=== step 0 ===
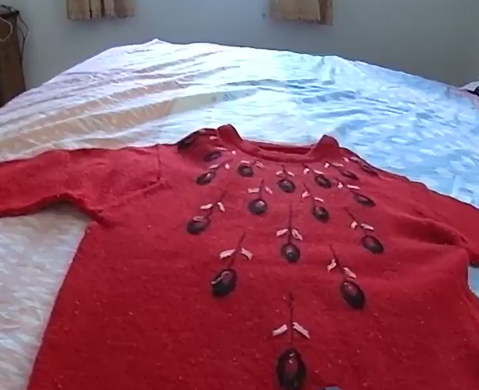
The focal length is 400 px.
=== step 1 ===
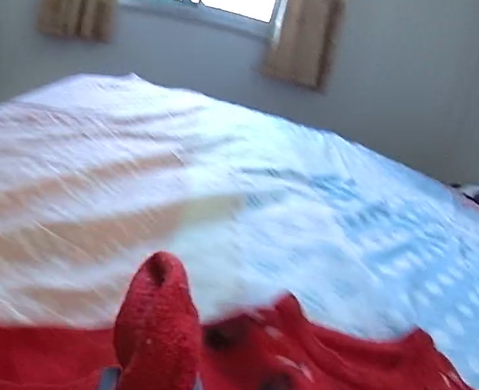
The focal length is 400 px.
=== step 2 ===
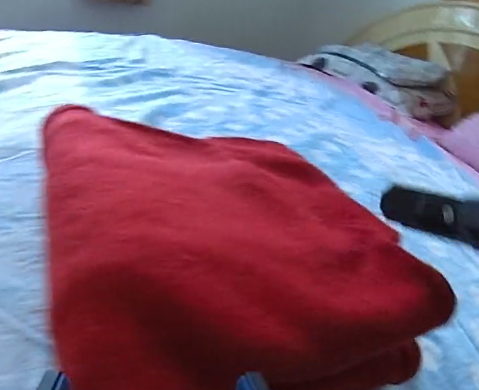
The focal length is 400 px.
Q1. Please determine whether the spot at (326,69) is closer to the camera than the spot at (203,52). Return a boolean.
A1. False

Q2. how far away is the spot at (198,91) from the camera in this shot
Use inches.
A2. 25.1

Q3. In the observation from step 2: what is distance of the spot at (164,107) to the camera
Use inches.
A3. 20.2

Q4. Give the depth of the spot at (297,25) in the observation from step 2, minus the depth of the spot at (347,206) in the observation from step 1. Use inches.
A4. 60.0

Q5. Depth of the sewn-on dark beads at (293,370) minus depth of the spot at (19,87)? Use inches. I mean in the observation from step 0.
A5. -72.8

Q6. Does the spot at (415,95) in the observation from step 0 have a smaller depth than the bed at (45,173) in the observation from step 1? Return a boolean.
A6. False

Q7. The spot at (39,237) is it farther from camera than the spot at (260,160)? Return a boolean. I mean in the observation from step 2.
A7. False

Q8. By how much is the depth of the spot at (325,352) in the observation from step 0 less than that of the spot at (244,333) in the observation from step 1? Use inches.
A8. 1.6

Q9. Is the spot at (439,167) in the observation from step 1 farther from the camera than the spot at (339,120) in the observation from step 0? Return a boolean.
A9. True

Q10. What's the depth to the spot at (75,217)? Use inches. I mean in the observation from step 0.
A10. 12.8

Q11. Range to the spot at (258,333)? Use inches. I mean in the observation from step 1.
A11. 10.4

